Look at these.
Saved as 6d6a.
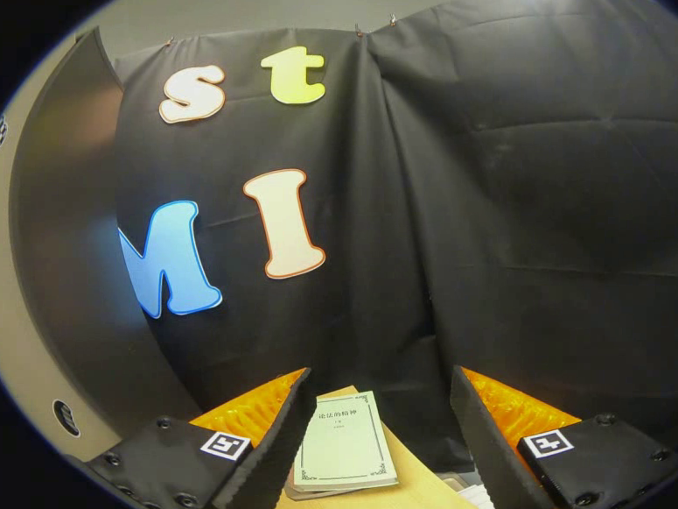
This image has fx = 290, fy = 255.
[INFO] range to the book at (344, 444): 38.7cm.
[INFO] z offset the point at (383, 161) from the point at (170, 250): 15.3cm.
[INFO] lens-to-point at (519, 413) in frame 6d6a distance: 7.9cm.
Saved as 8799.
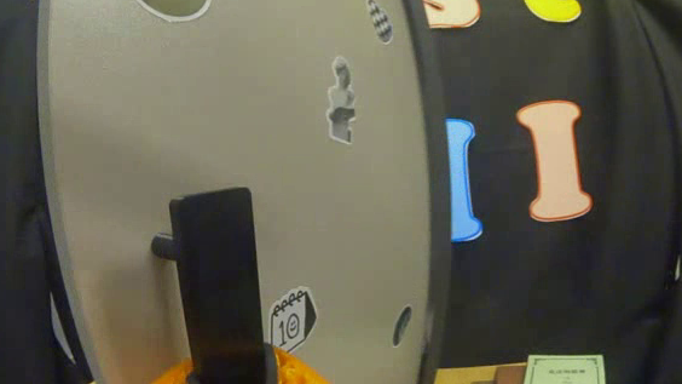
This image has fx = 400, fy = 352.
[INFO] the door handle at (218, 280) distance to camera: 11.4cm.
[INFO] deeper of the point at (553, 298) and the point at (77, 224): The point at (553, 298).
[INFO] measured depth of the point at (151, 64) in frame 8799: 12.2cm.
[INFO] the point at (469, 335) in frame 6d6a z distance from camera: 63.9cm.
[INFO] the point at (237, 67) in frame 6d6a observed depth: 64.2cm.
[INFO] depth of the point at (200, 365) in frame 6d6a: 63.4cm.
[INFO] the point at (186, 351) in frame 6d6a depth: 61.9cm.
